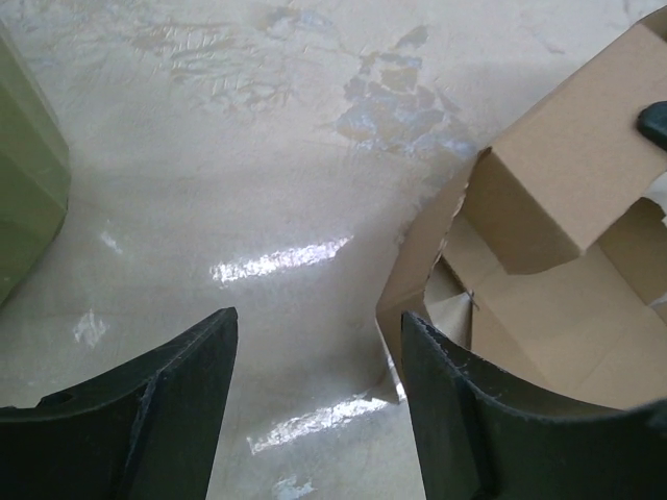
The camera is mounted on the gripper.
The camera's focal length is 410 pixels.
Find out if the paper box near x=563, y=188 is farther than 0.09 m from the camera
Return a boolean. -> True
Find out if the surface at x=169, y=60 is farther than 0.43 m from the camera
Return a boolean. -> False
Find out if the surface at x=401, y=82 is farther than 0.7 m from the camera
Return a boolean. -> False
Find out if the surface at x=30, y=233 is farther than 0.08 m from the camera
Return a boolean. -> True
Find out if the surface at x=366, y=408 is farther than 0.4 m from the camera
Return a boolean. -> False
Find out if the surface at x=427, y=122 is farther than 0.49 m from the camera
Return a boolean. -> False
